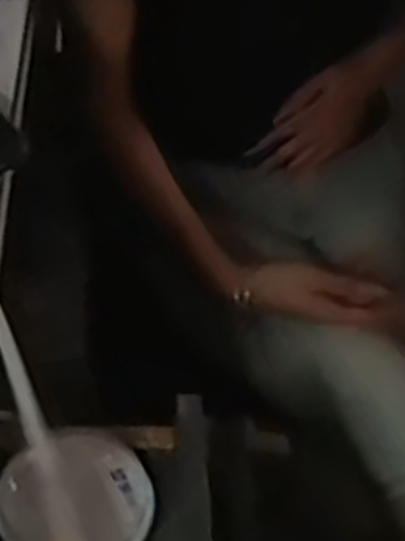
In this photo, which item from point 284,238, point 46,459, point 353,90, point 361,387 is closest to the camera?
point 46,459

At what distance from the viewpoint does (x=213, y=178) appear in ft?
2.928

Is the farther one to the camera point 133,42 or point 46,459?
point 133,42

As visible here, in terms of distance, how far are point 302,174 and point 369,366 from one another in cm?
24.3

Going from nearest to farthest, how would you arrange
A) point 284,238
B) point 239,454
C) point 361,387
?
point 361,387 < point 284,238 < point 239,454

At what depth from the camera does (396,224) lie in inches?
37.45

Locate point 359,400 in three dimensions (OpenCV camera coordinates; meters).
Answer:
(0.131, 0.109, 0.730)

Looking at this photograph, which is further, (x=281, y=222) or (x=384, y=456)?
(x=281, y=222)

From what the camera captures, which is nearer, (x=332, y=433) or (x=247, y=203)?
(x=332, y=433)

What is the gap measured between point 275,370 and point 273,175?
21.9 centimetres

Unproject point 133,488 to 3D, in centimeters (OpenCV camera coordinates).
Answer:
(-3.8, 12.0, 47.2)

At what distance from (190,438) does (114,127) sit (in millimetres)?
348

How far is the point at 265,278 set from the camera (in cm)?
72.7

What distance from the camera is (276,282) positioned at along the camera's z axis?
0.727 m

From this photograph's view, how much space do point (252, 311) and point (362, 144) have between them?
280 millimetres

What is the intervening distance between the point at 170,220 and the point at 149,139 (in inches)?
2.97

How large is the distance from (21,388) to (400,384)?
40.2 centimetres

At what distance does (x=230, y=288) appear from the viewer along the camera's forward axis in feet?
2.425

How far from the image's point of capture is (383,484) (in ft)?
2.422

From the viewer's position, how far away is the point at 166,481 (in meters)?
0.475

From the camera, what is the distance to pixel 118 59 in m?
0.736

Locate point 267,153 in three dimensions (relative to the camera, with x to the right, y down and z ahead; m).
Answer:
(0.061, -0.110, 0.854)

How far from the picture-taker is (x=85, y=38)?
2.355 ft
